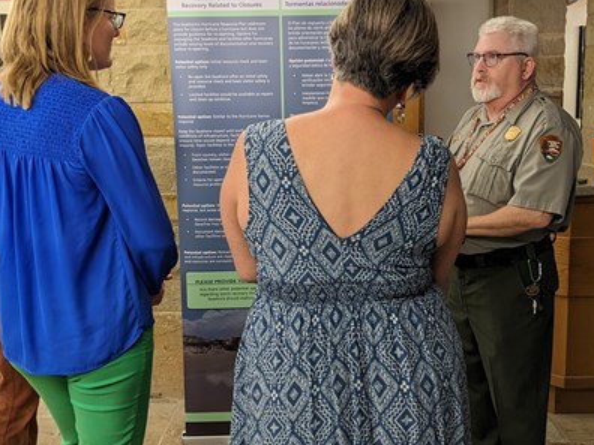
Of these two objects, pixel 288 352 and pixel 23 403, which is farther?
pixel 23 403

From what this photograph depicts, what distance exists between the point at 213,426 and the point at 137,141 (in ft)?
5.91

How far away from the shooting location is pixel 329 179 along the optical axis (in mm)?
1391

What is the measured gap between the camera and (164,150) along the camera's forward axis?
3.42m

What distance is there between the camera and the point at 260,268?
148 cm

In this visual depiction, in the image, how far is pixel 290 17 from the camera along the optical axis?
2843 millimetres

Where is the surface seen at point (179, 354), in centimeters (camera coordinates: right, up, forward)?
(-53, -60, 362)

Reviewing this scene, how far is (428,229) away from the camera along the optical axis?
143 cm

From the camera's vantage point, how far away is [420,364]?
1443mm

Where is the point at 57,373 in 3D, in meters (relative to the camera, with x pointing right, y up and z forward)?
(-0.50, -0.31, 1.67)

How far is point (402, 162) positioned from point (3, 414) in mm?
1669

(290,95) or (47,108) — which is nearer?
(47,108)

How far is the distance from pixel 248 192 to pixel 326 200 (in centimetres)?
14

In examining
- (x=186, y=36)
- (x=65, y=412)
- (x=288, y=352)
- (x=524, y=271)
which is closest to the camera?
(x=288, y=352)

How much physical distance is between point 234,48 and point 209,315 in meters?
1.00

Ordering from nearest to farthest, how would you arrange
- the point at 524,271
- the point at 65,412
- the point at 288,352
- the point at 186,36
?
1. the point at 288,352
2. the point at 65,412
3. the point at 524,271
4. the point at 186,36

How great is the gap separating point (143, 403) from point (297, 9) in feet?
5.29

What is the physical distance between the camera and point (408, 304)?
146 cm

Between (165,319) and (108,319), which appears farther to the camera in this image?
(165,319)

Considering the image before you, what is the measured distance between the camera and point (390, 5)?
54.6 inches

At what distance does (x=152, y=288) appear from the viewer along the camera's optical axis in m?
1.73

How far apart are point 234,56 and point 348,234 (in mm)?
1624

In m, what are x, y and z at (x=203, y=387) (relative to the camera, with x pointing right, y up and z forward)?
(-0.36, -0.64, 3.09)
